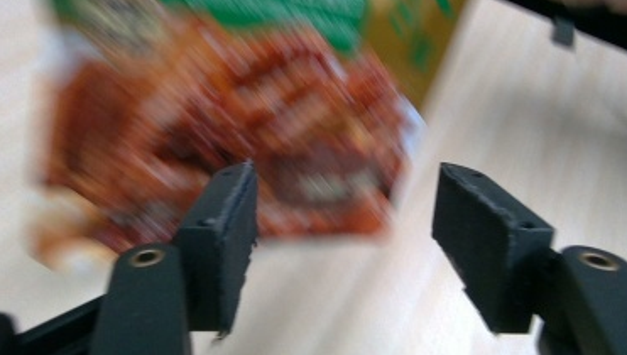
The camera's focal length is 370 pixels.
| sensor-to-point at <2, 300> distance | 17 centimeters |
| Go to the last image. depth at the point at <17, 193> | 19 centimeters |
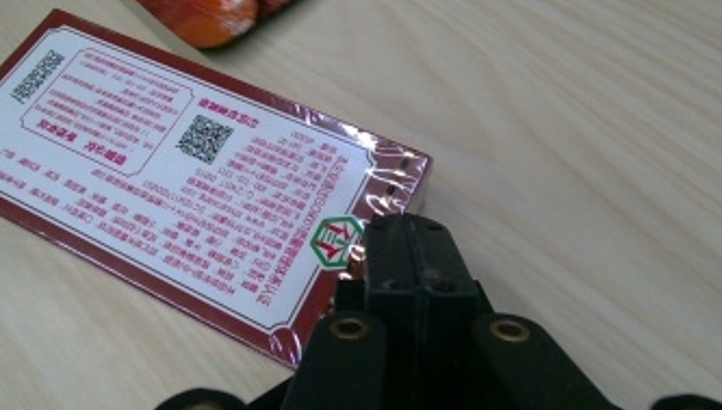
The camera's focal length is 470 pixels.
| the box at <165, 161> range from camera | 14 centimeters |
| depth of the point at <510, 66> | 15 centimeters |
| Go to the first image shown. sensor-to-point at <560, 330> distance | 7 centimeters |
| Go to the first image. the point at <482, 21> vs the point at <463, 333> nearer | the point at <463, 333> |
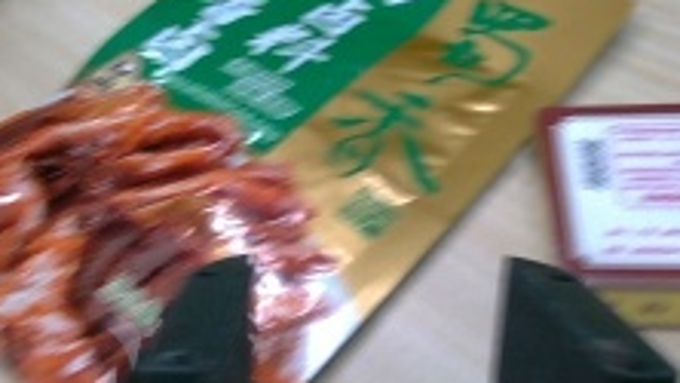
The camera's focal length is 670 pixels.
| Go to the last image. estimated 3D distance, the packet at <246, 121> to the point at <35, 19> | 13 centimeters |
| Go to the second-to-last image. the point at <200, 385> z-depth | 12 centimeters |
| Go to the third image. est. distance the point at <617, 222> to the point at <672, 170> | 2 centimeters |
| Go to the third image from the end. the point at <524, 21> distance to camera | 37 centimeters |
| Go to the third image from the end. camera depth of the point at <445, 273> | 20 centimeters |
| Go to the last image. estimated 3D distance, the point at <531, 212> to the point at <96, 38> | 19 centimeters |
